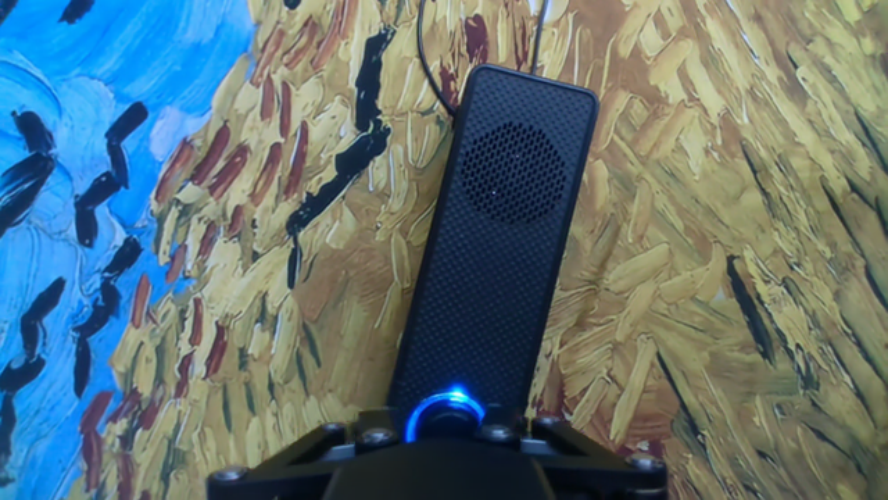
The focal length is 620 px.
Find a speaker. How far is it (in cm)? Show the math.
Position in the image: (525, 115)
Endpoints: (458, 393), (535, 77)
Size in the image = sqrt((535 - 458)^2 + (393 - 77)^2) = 325 px
Physical size ≈ 13.8 cm
Distance from the camera = focal length * physical size / size in the image = 620 * 13.8 / 325 = 26.3 cm
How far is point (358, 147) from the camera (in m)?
0.312
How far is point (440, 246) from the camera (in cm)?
26.3
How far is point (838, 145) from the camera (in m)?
0.343
